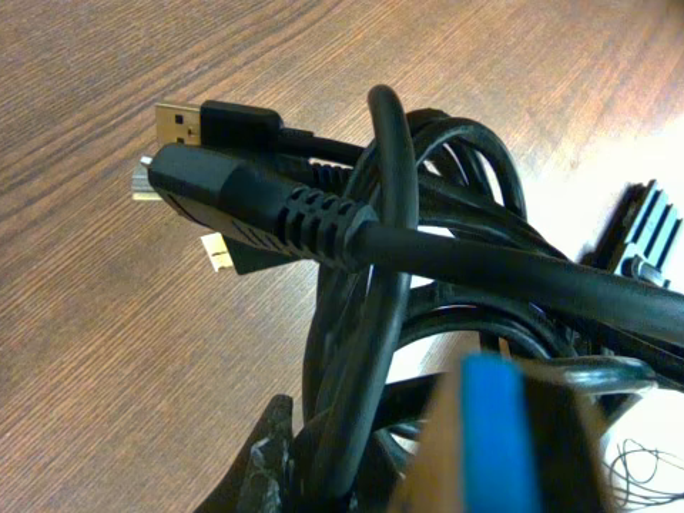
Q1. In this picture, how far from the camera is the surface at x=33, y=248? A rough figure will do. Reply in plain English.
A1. I'd say 233 mm.

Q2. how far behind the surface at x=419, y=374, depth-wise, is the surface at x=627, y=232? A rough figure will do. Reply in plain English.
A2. About 113 mm further away.

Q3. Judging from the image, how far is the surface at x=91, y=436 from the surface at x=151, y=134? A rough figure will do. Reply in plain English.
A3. Just about 171 mm.

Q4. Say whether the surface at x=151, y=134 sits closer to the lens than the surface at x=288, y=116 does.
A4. Yes

